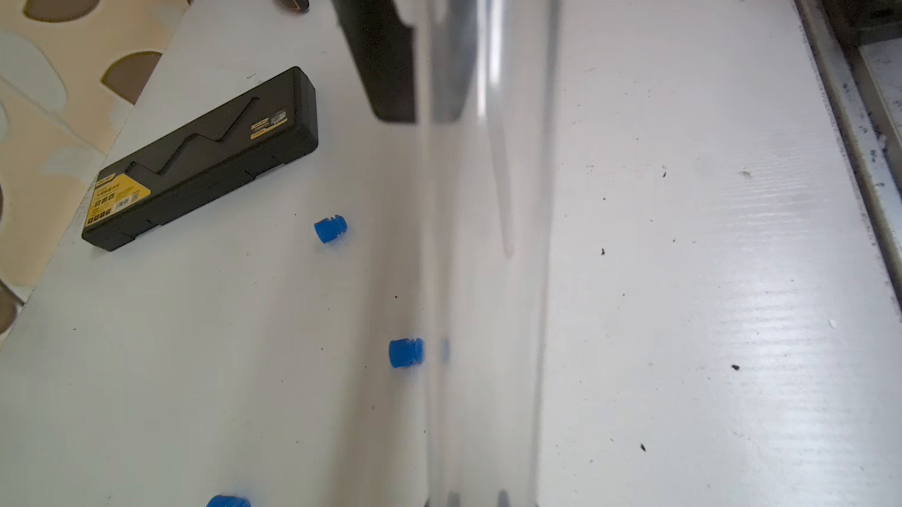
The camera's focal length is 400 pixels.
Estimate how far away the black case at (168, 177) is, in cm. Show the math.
Real size ~ 24.8 cm
Edges: (86, 219), (315, 102)
Size in pixels = sqrt((315 - 86)**2 + (219 - 102)**2) = 257 px
Depth = focal length * real size / size in pixels = 400 * 24.8 / 257 = 38.6 cm
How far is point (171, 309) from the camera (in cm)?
33.3
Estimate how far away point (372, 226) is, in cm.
29.9
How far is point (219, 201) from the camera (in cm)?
37.2
